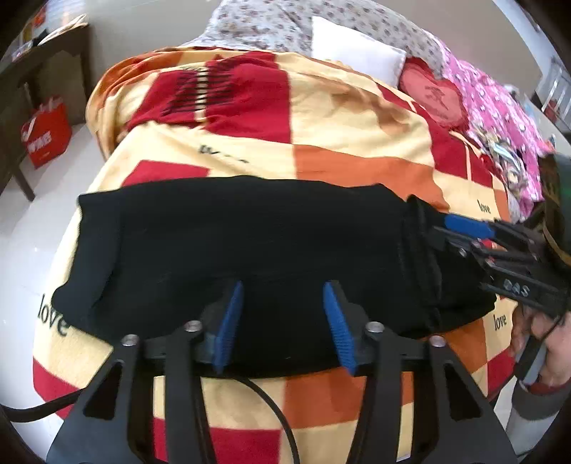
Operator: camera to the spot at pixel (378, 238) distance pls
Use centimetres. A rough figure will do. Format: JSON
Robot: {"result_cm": 18}
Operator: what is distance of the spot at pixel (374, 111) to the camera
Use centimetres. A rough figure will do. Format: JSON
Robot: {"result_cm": 28}
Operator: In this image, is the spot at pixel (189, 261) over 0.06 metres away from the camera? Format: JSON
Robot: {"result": true}
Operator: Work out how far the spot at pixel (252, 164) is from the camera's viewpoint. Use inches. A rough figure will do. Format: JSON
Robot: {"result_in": 9}
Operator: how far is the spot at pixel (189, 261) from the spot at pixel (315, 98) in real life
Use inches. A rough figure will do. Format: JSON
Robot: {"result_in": 11}
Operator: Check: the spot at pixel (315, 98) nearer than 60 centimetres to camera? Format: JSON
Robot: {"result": true}
